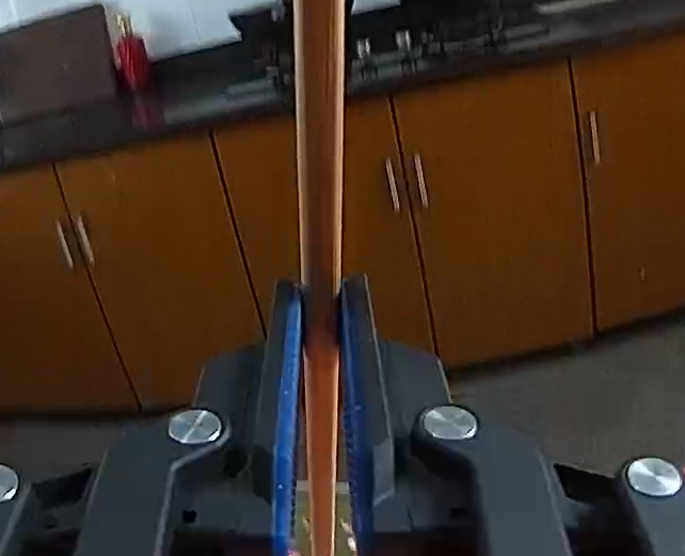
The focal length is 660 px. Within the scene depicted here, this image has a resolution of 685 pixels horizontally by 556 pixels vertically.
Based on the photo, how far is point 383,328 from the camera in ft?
5.004

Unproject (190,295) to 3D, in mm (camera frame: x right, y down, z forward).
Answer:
(-347, 45, 1499)

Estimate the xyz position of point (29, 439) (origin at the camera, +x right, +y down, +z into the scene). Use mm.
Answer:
(-855, 488, 1669)

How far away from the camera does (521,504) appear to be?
70mm

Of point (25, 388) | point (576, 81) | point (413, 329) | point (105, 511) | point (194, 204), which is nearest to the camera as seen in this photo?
point (105, 511)

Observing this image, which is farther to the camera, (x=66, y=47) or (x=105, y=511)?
(x=66, y=47)

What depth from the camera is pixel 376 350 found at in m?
0.101

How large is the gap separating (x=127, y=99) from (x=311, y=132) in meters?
1.776

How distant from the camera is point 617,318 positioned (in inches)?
59.76

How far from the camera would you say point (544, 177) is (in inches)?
53.21

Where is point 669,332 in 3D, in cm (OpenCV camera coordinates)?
(81.8, 17.1, 152.6)

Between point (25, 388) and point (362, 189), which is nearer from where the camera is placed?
point (362, 189)

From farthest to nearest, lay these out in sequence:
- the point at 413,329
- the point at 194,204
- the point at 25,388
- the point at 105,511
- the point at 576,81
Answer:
the point at 25,388 > the point at 413,329 > the point at 194,204 > the point at 576,81 > the point at 105,511

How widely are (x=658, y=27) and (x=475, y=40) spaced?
0.409m

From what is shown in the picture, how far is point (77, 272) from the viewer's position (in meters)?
1.488

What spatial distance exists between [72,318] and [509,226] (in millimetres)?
1062

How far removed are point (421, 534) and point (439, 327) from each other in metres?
1.466

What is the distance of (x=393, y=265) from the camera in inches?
57.12

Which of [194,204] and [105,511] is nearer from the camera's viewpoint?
[105,511]

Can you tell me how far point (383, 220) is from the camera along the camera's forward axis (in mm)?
1405

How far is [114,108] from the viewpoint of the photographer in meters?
1.650

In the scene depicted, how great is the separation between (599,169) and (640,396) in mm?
518

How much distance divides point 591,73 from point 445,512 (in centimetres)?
135.0
